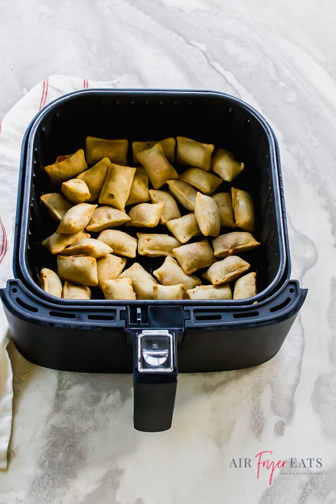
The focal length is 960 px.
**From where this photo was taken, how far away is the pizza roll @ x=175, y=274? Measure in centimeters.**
84.5cm.

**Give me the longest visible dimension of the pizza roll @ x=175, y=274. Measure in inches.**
About 1.5in, I think.

